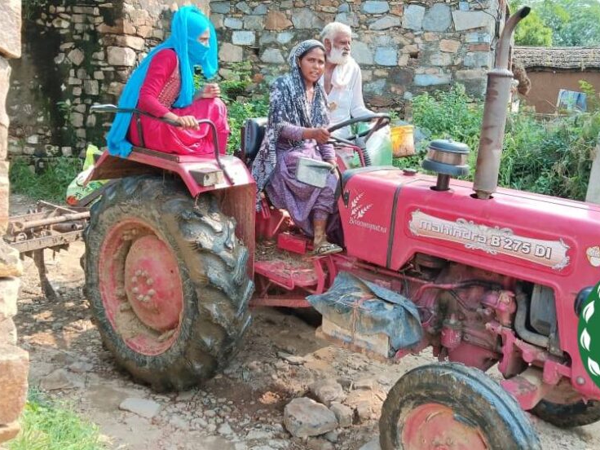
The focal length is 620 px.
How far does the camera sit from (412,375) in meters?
2.51

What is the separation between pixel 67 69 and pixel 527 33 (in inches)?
726

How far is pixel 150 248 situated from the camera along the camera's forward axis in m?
3.59

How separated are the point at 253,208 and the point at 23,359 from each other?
193 centimetres

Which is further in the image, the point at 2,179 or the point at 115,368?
the point at 115,368

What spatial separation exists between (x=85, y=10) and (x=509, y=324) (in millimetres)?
6971

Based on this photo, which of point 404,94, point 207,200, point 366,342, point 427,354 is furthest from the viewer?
point 404,94

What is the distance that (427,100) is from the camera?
7.24 metres

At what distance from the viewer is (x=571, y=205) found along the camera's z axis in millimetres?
2671

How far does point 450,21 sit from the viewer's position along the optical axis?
7.45 meters

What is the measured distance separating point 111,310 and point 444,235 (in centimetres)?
207

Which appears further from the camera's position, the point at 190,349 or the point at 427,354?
the point at 427,354

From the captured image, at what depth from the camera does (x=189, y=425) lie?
317 cm

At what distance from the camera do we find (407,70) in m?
7.75

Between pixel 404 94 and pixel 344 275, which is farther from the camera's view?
pixel 404 94

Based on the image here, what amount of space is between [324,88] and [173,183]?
1748 mm

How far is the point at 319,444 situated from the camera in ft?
9.89

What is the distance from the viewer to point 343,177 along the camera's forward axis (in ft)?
10.7

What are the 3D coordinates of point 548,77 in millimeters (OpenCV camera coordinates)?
(5467, -3247, 13228)

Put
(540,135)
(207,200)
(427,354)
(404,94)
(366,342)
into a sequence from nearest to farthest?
(366,342), (207,200), (427,354), (540,135), (404,94)

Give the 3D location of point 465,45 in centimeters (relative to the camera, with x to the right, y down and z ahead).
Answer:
(203, -221, 744)

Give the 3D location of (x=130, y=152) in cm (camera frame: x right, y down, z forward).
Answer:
(-96, -41, 360)

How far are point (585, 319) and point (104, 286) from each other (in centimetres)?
269
